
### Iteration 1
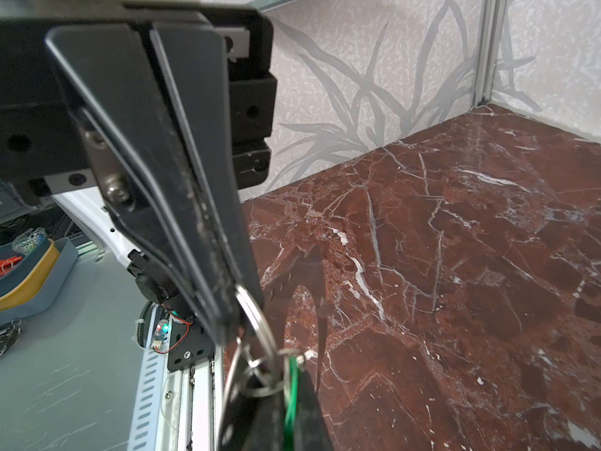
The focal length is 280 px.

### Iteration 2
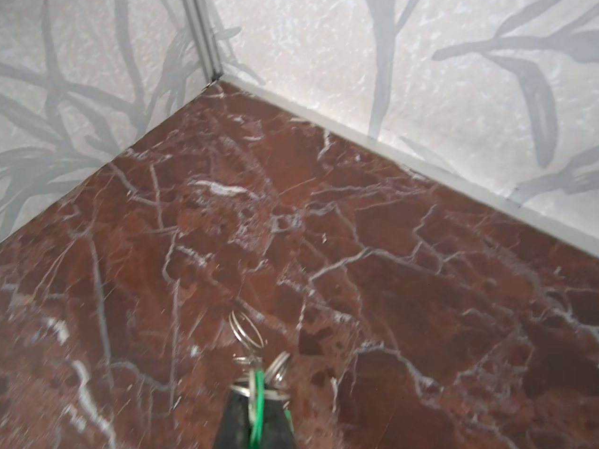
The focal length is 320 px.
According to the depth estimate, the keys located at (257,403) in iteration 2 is 3.4 inches from the camera.
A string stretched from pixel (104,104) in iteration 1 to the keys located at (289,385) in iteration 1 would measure 3.2 inches.
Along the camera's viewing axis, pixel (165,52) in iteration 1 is 3.0 inches out.
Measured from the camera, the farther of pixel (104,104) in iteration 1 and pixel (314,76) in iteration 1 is pixel (314,76) in iteration 1.
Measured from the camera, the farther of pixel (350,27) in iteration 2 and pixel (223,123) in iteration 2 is pixel (223,123) in iteration 2.
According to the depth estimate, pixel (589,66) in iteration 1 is 21.1 inches from the camera.
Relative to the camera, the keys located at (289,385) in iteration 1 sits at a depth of 3.1 inches.
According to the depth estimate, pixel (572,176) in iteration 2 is 15.8 inches from the camera.
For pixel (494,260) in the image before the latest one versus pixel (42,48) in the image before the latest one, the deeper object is pixel (494,260) in the image before the latest one.
